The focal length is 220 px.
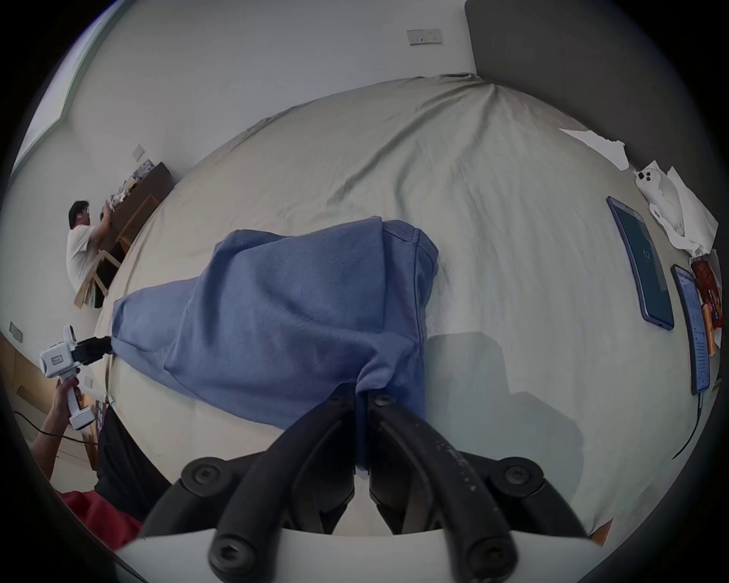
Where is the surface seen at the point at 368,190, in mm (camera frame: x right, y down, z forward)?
(5, -112, 222)

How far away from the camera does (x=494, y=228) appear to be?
0.510 feet

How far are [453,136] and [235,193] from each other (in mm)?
416

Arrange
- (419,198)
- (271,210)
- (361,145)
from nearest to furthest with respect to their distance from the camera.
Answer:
(419,198) < (271,210) < (361,145)

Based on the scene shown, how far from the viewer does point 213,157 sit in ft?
2.82

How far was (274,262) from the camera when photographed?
0.428ft

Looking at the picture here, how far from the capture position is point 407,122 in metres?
0.32

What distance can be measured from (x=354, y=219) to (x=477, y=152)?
19.5 centimetres

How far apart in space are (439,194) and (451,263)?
8.6cm

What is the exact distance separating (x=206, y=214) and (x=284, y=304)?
1.366 ft

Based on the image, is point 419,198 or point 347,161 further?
point 347,161

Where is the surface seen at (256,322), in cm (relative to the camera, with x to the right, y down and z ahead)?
(-6.6, 1.8, 11.9)

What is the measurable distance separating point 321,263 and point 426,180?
6.40 inches

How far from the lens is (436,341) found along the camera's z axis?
12.8 cm

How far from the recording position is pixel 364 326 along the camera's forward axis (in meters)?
0.11

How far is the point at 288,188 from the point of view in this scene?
0.28 metres

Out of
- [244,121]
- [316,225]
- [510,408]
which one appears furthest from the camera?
[244,121]

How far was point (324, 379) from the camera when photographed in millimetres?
112

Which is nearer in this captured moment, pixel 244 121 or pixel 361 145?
pixel 361 145

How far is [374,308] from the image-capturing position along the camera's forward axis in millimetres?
115

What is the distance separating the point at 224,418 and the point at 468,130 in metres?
0.49

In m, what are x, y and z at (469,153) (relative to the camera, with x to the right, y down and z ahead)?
(0.134, -0.178, 0.219)
